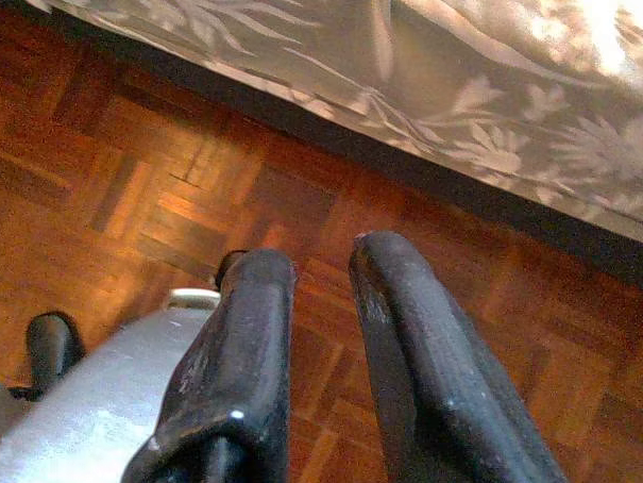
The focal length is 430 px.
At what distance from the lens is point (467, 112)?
33.9cm

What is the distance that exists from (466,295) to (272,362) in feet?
2.222

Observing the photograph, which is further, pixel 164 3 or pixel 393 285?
pixel 164 3

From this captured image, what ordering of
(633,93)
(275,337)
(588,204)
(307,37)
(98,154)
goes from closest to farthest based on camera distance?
1. (275,337)
2. (633,93)
3. (307,37)
4. (588,204)
5. (98,154)

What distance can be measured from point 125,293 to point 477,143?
21.67 inches

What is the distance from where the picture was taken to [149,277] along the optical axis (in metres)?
0.659

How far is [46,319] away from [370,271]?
27.11 inches

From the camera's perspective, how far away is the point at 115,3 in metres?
0.393

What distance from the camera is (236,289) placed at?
0.072 meters

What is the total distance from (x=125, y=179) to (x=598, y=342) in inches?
31.66

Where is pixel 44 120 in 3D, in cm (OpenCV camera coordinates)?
(-43.0, -18.7, 65.1)

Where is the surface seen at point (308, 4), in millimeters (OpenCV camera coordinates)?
(-9, -167, 298)

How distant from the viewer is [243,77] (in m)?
0.423

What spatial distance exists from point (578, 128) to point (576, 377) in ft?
1.800

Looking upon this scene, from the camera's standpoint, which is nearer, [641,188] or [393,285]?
[393,285]

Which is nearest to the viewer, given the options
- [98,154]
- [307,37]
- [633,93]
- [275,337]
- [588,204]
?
[275,337]

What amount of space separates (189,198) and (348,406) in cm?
41.2

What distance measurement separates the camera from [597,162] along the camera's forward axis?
34.8 cm

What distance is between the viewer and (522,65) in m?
0.275

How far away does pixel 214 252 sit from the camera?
661mm

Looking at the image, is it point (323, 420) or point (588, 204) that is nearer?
point (588, 204)

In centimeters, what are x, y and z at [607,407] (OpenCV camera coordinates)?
(47.1, 27.4, 70.7)

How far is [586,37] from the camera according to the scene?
9.94 inches
